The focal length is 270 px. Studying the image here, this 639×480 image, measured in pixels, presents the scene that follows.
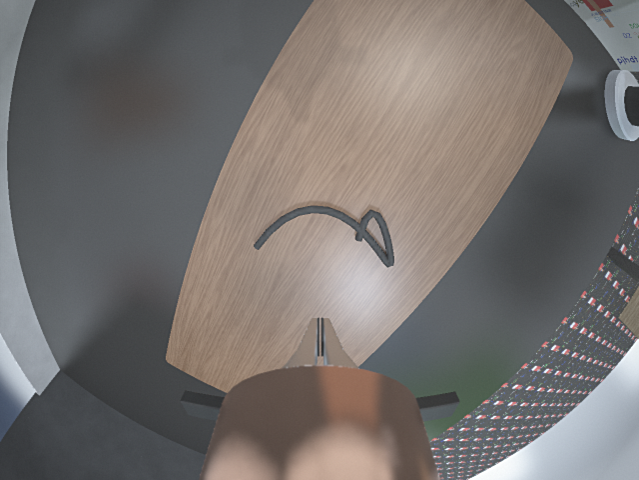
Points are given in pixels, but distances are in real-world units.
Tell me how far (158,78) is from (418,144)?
0.814ft

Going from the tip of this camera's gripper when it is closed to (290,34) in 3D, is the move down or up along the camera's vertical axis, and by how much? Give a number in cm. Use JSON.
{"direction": "up", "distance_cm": 21.1}

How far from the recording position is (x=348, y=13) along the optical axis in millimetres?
163

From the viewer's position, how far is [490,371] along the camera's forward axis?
0.318 m

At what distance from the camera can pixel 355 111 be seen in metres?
0.198

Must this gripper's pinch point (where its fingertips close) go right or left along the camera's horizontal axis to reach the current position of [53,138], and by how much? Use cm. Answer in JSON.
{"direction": "left", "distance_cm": 35.6}

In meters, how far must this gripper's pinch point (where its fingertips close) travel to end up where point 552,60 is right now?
0.323

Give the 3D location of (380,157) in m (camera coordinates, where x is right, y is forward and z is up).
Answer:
(0.051, 0.212, 0.069)

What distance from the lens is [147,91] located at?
194 mm

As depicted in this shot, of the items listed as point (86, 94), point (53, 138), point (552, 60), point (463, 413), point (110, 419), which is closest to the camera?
point (552, 60)

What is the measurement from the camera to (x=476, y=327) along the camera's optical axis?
0.923ft

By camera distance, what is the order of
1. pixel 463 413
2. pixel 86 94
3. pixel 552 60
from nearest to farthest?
1. pixel 552 60
2. pixel 86 94
3. pixel 463 413

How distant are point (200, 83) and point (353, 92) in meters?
0.135

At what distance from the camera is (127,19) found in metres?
0.159

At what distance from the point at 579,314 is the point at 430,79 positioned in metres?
2.353

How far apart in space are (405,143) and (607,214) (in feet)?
1.030

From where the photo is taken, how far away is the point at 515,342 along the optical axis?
0.292 meters

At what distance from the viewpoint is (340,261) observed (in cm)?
25.4

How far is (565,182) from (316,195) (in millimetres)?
275

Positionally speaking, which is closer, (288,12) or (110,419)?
(288,12)

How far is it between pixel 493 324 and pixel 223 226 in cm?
33.8

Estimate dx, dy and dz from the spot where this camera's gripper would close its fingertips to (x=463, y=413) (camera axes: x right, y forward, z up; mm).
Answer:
(265, 240, -276)

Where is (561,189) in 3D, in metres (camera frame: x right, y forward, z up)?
(0.264, 0.204, 0.055)

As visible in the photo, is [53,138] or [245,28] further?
[53,138]

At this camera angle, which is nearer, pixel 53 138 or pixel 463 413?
pixel 53 138

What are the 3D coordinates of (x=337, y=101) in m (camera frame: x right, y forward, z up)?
(0.015, 0.196, 0.112)

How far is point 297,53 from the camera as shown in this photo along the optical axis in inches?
7.11
